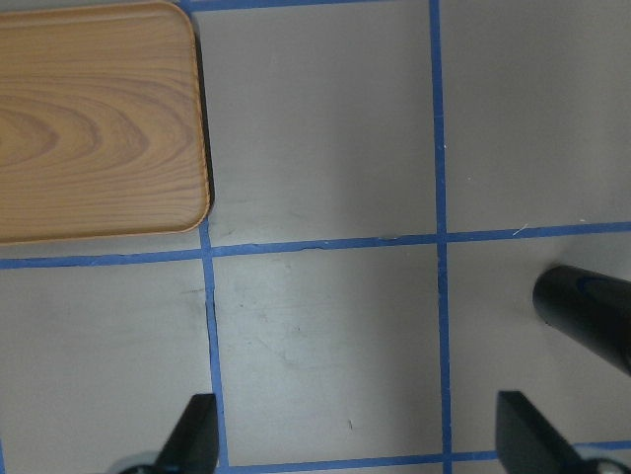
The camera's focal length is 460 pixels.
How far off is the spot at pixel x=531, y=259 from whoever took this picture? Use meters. 0.472
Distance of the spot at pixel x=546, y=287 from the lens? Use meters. 0.452
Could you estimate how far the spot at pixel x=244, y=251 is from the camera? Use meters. 0.467
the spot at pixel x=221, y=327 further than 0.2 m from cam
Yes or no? Yes.
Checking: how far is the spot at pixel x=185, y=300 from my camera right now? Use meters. 0.472
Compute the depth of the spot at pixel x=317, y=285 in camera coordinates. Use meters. 0.472
